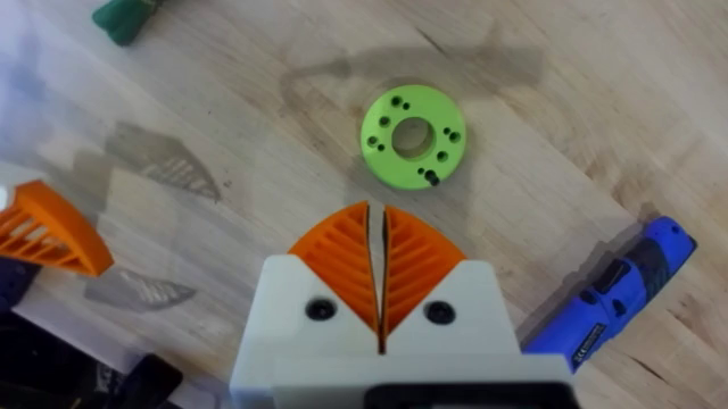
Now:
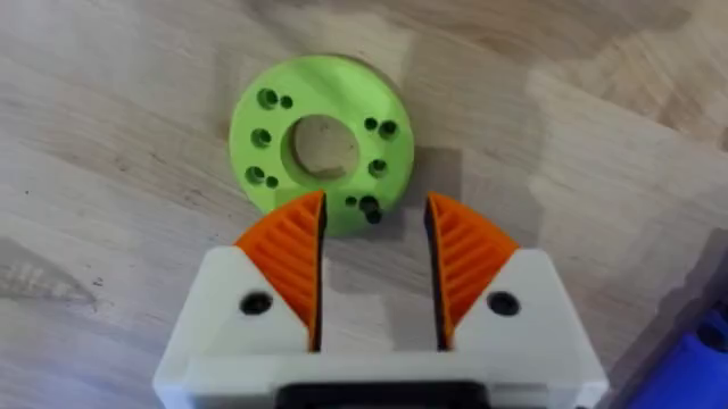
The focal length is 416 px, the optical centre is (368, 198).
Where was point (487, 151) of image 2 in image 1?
[496, 165]
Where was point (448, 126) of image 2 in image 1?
[480, 145]
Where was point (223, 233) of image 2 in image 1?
[326, 174]
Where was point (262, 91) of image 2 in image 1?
[395, 96]
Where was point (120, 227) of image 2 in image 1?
[261, 152]
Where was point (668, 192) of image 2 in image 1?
[581, 213]
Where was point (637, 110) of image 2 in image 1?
[576, 164]
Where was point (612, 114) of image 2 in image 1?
[564, 162]
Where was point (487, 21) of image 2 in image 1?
[516, 95]
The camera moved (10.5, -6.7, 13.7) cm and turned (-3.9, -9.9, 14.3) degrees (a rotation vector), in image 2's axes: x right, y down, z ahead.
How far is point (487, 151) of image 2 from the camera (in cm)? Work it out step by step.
Match in image 1: (496, 165)
Lens distortion: small
With the camera's turn undone = (496, 165) rotated by (3.9, 9.9, -14.3) degrees = (564, 91)
Shift in x = 564 - 487 = 77 px
Pixels from centre = 564 - 368 = 196 px
Depth = (focal length × move right - pixels from centre × move ahead) / shift = (416 × 10.5 - 196 × 13.7) / 77 = (4368 - 2685.2) / 77 = 1682.8 / 77 = 21.9 cm
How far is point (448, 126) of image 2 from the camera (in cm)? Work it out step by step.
Match in image 1: (480, 145)
Lens distortion: small
With the camera's turn undone = (480, 145) rotated by (3.9, 9.9, -14.3) degrees = (541, 74)
Shift in x = 541 - 448 = 93 px
Pixels from centre = 541 - 368 = 173 px
Depth = (focal length × move right - pixels from centre × move ahead) / shift = (416 × 10.5 - 173 × 13.7) / 93 = (4368 - 2370.1) / 93 = 1997.9 / 93 = 21.5 cm
